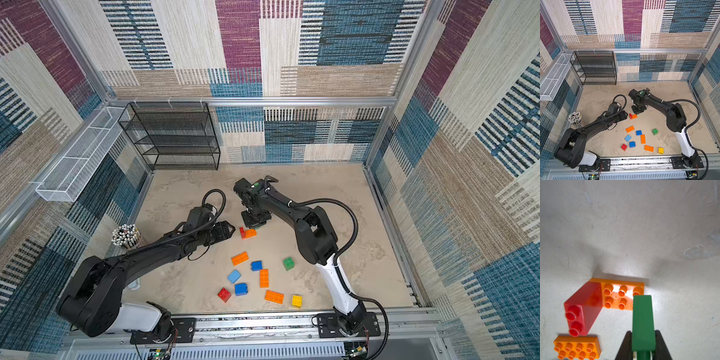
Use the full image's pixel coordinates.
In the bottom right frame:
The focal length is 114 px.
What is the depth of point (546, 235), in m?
0.125
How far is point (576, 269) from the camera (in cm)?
13.6
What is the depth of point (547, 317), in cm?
16.6
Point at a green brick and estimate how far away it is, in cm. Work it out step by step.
Pixel: (642, 319)
Edge pixels: (632, 330), (654, 330)
Size in pixels = 654 - 632 = 22 px
Physical size: about 1.6 cm
Depth = focal length * physical size / size in pixels = 114 * 1.6 / 22 = 8.3 cm
